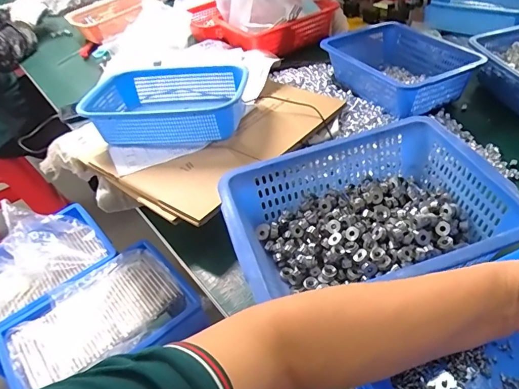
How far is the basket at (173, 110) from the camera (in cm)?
77.2
